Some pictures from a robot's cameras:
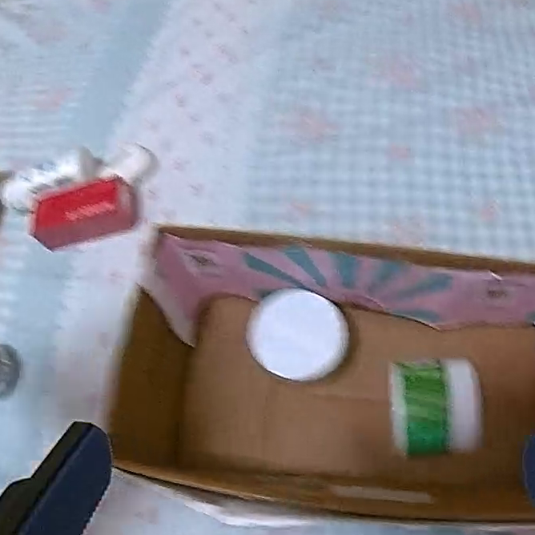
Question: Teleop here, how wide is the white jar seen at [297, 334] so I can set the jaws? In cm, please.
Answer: 7.5 cm.

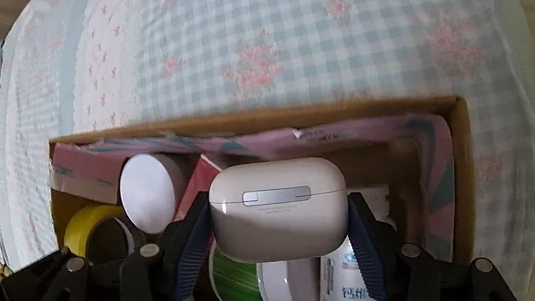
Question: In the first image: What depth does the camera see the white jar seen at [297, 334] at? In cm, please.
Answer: 35.2 cm.

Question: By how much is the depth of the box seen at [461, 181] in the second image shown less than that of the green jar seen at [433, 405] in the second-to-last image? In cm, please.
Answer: 22.7 cm.

